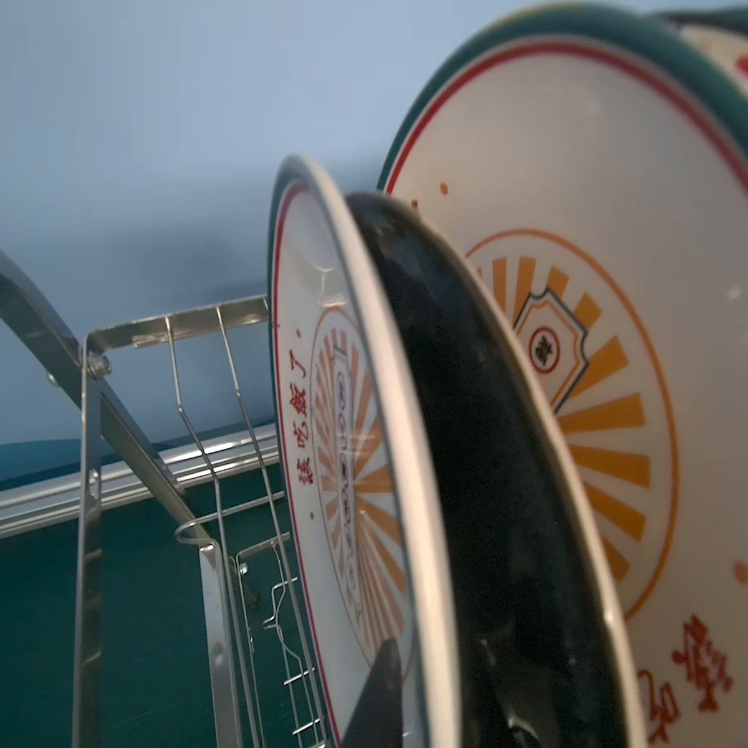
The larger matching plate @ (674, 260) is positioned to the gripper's right.
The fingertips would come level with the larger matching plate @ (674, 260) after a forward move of 17mm.
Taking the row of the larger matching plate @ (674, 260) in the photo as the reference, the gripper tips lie below it.
